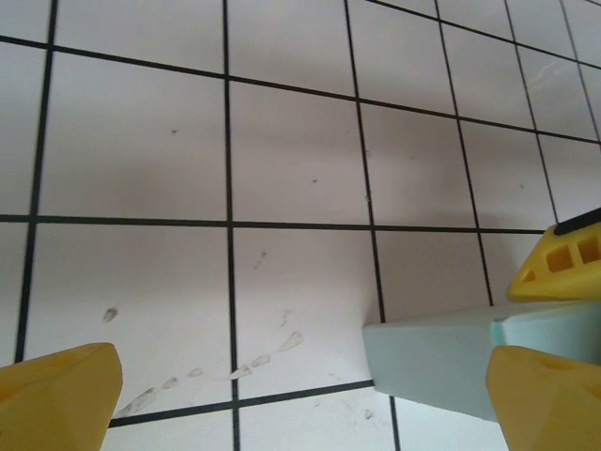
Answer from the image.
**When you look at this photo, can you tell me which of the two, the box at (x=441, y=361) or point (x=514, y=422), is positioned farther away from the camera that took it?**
The box at (x=441, y=361).

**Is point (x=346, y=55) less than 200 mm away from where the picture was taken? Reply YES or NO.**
NO.

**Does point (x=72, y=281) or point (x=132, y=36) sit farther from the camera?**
Point (x=132, y=36).

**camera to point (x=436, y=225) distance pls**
281 mm.

